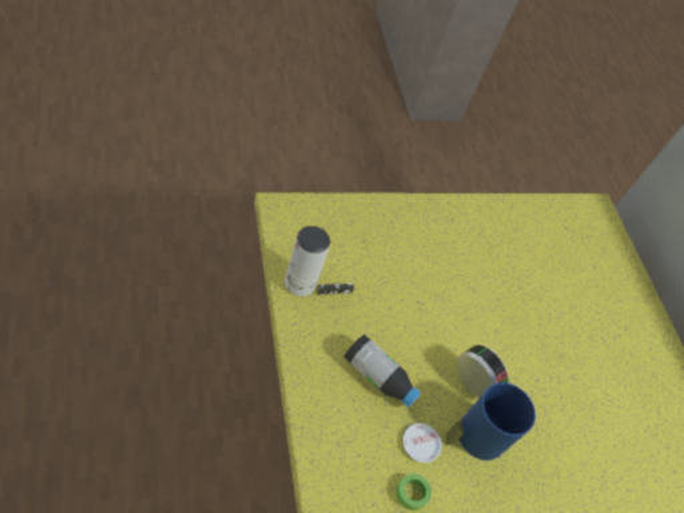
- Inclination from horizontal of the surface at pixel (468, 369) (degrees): 90
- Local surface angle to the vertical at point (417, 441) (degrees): 90
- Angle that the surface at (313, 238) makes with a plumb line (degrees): 90
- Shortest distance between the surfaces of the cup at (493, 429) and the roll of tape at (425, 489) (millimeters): 92
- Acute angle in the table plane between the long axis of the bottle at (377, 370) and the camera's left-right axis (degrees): 42
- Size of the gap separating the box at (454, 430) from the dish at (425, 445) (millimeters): 12
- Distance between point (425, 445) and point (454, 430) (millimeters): 52
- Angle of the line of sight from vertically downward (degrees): 37
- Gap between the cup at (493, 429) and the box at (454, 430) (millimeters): 10
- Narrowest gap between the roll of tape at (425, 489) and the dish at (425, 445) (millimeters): 24
